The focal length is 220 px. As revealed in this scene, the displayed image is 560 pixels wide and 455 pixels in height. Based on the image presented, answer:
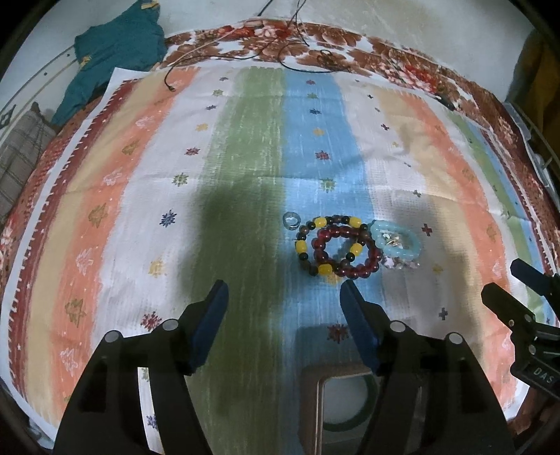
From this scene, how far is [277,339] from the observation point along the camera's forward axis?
0.597 ft

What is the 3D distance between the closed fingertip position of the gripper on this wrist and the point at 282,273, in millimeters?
84

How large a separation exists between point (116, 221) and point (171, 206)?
0.086 meters

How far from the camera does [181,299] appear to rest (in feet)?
0.618

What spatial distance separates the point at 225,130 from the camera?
30.6 centimetres

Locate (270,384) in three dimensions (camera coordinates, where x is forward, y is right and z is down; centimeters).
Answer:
(16.1, -1.2, 14.0)

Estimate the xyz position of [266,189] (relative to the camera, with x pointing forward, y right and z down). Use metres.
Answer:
(0.259, -0.022, -0.051)

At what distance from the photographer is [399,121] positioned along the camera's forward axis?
370 millimetres

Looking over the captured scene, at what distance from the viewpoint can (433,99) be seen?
479 millimetres

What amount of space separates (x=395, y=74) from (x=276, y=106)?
0.510 metres

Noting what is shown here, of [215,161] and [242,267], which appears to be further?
[215,161]

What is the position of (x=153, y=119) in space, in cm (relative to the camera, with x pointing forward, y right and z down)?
(31.6, -25.0, -21.4)

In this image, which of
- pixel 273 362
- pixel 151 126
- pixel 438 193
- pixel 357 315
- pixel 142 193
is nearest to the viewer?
pixel 357 315

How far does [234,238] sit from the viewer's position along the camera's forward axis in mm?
225

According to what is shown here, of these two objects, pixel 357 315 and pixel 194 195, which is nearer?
pixel 357 315

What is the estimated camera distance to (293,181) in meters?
0.269

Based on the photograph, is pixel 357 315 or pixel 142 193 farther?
pixel 142 193

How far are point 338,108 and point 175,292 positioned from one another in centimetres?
40.7

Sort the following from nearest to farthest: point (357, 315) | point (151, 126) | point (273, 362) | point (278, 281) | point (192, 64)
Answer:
point (357, 315) → point (273, 362) → point (278, 281) → point (151, 126) → point (192, 64)

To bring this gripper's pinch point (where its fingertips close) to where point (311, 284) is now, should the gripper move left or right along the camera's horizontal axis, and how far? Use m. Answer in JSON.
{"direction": "right", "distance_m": 0.028}

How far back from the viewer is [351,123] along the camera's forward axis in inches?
13.46

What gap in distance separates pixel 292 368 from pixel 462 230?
0.318 metres

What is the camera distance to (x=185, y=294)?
191mm

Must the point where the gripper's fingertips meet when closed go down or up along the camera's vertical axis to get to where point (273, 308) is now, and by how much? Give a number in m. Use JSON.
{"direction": "down", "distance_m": 0.039}

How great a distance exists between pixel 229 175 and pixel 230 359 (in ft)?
0.696

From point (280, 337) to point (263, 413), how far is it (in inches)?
3.19

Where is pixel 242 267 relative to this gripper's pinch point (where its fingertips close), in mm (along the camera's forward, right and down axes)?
(81, -42, 2)
